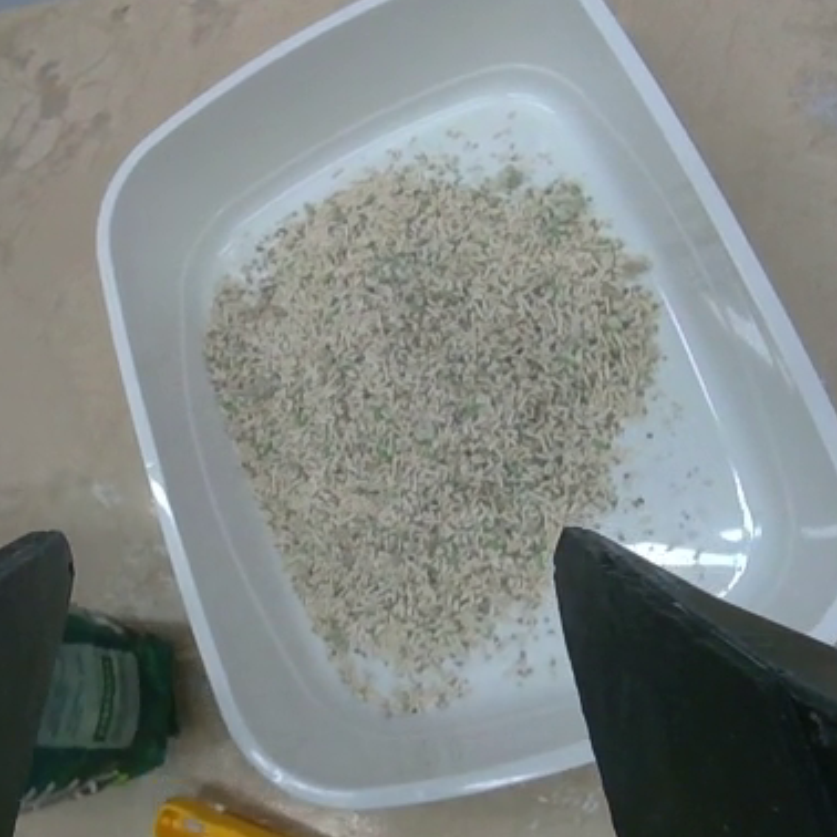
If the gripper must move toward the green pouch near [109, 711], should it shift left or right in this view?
Left.
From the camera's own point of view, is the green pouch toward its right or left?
Left.
